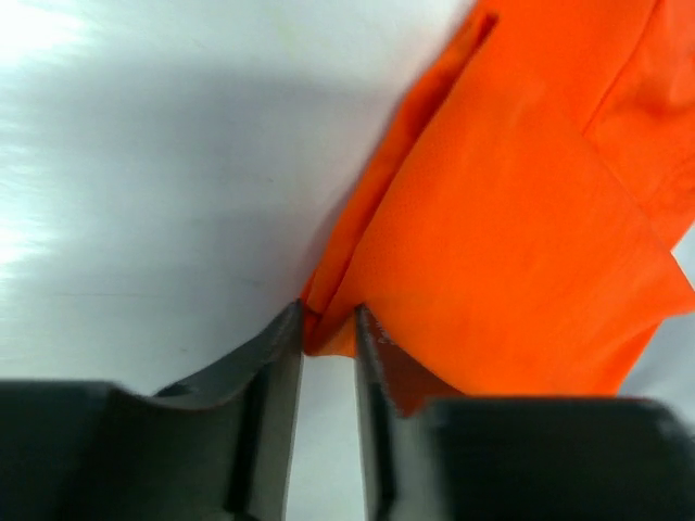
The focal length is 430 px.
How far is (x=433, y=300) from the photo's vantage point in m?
0.185

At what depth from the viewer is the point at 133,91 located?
121 mm

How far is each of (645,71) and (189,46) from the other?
0.650 ft

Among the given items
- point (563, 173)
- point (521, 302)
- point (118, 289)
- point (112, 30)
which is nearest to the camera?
point (112, 30)

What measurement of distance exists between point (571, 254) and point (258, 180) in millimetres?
162

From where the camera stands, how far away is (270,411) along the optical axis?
0.093 m

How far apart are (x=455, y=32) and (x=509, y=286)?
4.54 inches

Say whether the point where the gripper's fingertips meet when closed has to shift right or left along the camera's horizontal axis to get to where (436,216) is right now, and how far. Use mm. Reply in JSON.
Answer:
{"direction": "right", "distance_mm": 42}

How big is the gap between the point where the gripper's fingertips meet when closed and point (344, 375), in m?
0.059

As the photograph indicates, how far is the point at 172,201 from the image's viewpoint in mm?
136

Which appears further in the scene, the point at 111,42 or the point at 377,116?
the point at 377,116

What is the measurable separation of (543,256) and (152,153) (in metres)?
0.177

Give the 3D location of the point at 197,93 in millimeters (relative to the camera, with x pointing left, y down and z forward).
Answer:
(45, -52, 129)

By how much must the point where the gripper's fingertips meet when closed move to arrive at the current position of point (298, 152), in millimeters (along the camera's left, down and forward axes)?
(11, -57, 1)

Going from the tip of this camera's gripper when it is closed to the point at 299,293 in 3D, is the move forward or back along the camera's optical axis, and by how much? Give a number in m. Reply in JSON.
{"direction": "forward", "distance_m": 0.021}

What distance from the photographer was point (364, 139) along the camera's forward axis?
161 millimetres

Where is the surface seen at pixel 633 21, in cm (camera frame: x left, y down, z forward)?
(-12.3, -10.4, 18.0)

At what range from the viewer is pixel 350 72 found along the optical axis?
15.0 centimetres

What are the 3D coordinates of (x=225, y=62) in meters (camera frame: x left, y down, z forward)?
(0.037, -0.062, 0.130)

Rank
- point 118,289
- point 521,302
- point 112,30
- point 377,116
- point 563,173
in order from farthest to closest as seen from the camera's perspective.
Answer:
point 521,302, point 563,173, point 377,116, point 118,289, point 112,30

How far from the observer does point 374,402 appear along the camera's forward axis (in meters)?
0.068

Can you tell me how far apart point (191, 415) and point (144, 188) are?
4.07 inches

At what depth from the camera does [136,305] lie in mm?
141

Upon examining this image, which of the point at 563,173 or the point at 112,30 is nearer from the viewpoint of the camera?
the point at 112,30

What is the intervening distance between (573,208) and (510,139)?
5.7 cm

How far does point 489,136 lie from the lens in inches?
6.59
